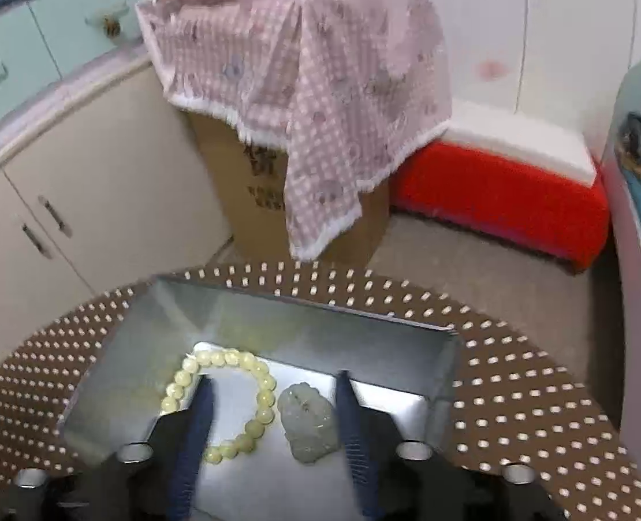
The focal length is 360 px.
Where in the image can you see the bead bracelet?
(219, 407)

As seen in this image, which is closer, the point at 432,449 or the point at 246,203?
the point at 432,449

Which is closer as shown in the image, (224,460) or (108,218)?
(224,460)

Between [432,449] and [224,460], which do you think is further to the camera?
[224,460]

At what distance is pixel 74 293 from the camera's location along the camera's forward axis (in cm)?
72.1

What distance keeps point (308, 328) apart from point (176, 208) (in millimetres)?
940

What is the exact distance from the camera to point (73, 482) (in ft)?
0.192

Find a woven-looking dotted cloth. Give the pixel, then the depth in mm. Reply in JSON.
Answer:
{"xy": [537, 407], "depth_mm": 159}

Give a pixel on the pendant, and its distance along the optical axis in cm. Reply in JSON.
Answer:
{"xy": [307, 424], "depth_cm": 16.3}

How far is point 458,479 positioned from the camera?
0.064m

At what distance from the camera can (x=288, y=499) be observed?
5.59 inches

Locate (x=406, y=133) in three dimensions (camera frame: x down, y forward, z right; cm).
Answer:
(-36.7, 96.7, 25.5)

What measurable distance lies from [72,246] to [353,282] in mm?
752

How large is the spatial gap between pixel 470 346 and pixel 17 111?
0.931 meters

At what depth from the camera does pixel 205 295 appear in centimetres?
15.7

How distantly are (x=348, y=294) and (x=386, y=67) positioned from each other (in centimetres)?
74.7

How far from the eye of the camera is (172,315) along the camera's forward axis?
175 millimetres

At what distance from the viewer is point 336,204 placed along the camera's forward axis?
29.44 inches

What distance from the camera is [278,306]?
0.476 ft

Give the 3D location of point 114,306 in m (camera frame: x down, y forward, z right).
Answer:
(0.033, 0.243, -0.159)

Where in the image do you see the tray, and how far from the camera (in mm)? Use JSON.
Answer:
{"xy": [219, 315], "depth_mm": 168}
